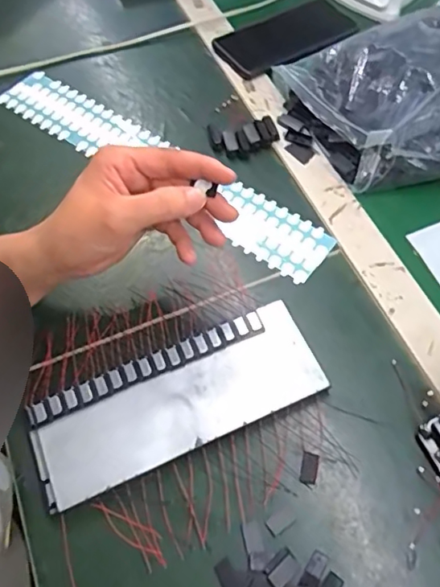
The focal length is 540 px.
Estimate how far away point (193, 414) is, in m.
0.382
